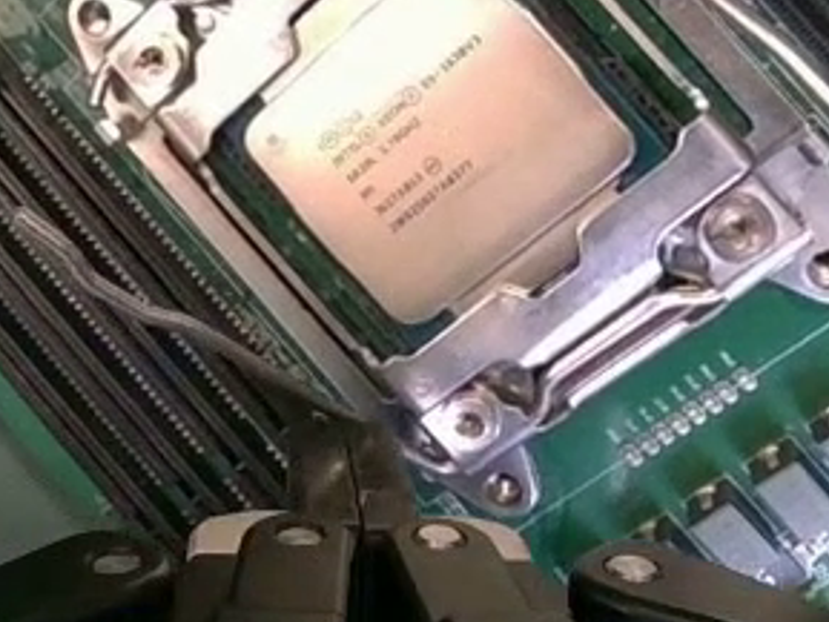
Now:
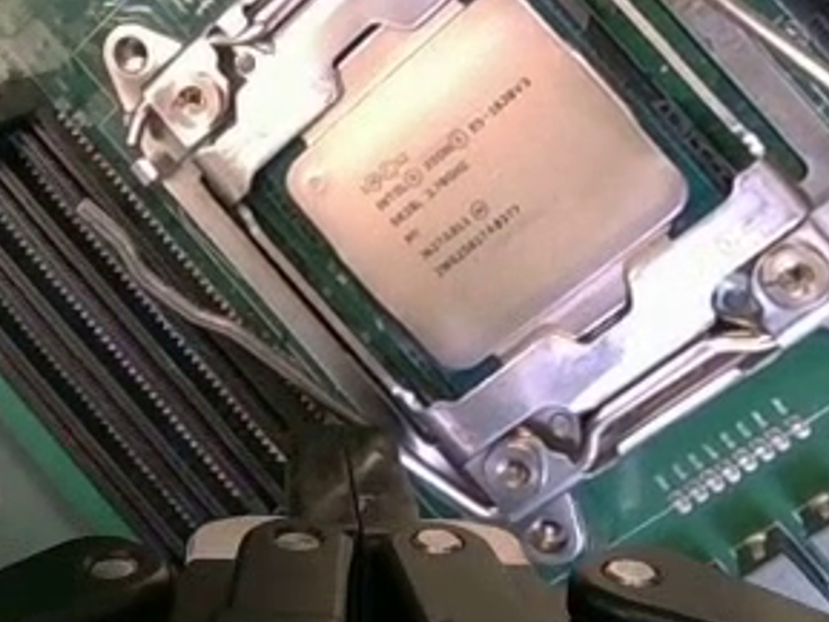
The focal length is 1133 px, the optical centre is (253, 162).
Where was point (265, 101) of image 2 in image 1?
[224, 60]
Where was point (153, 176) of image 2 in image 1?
[116, 136]
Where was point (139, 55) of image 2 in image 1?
[102, 18]
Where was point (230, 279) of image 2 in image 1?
[193, 239]
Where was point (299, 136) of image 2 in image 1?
[257, 94]
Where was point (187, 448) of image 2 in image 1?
[152, 406]
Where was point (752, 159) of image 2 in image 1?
[697, 113]
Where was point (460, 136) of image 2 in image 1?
[412, 92]
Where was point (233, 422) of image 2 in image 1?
[197, 380]
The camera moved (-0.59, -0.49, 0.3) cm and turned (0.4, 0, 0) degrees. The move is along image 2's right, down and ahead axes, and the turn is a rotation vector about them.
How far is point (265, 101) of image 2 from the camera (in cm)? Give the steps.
In image 1: (224, 60)
Lens distortion: small
With the camera's turn undone = (224, 60) rotated by (-0.4, 0, 0) degrees = (224, 68)
Disparity in x = 224 - 265 = -41 px
Pixels from centre = 224 - 253 = -29 px
Depth = (focal length * move right - pixels from centre * move ahead) / disparity = (1133 * (-0.59) - (-29) * 0.3) / (-41) = (-668.47 - (-8.7)) / (-41) = -659.77 / (-41) = 16.1 cm
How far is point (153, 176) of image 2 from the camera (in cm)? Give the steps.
In image 1: (116, 136)
Lens distortion: small
With the camera's turn undone = (116, 136) rotated by (-0.4, 0, 0) degrees = (116, 144)
Disparity in x = 116 - 153 = -37 px
Pixels from centre = 116 - 253 = -137 px
Depth = (focal length * move right - pixels from centre * move ahead) / disparity = (1133 * (-0.59) - (-137) * 0.3) / (-37) = (-668.47 - (-41.1)) / (-37) = -627.37 / (-37) = 17.0 cm
